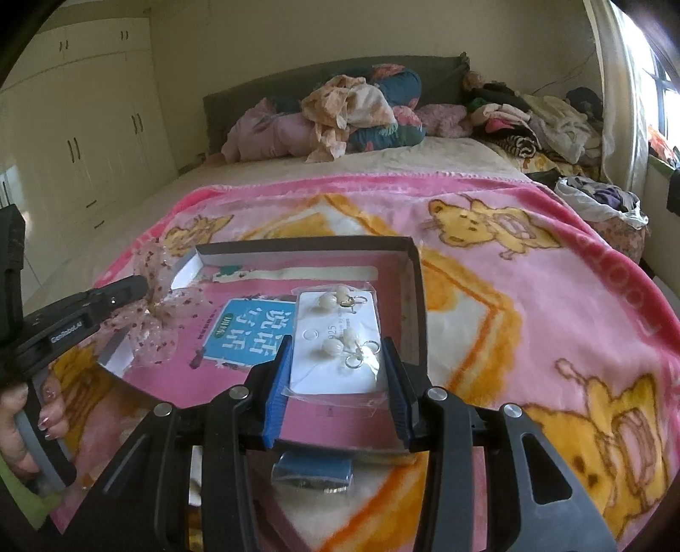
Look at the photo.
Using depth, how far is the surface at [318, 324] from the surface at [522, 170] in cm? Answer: 144.7
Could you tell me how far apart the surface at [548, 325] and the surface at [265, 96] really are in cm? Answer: 217.9
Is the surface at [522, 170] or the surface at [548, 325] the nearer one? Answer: surface at [548, 325]
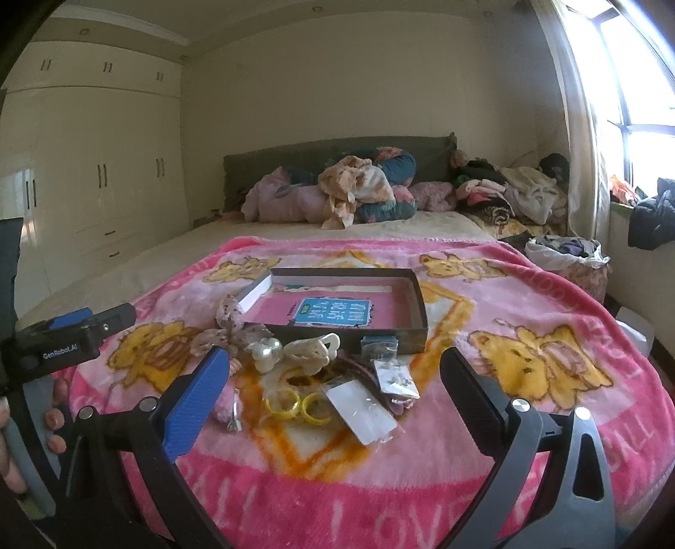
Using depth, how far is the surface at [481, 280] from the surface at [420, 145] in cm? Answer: 184.6
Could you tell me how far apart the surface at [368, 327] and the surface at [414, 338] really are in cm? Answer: 9.2
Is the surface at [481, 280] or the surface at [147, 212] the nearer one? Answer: surface at [481, 280]
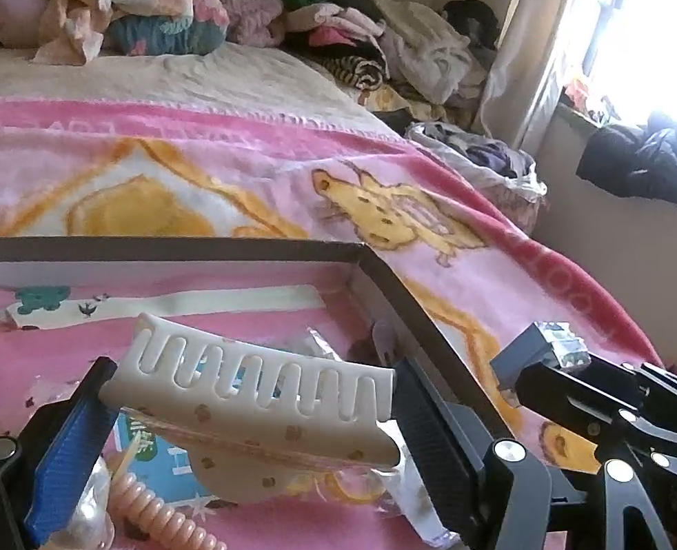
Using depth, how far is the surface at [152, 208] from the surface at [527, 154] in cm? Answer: 160.9
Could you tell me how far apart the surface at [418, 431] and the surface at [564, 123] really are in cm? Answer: 193.6
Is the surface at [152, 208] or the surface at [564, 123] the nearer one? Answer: surface at [152, 208]
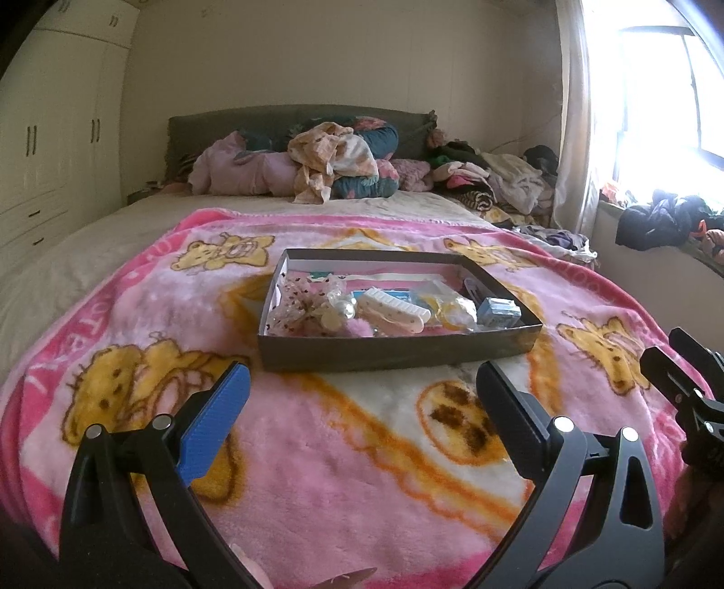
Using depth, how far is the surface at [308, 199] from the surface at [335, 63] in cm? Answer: 158.5
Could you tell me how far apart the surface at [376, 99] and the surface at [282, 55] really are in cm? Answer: 89.4
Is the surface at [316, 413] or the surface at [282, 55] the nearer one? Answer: surface at [316, 413]
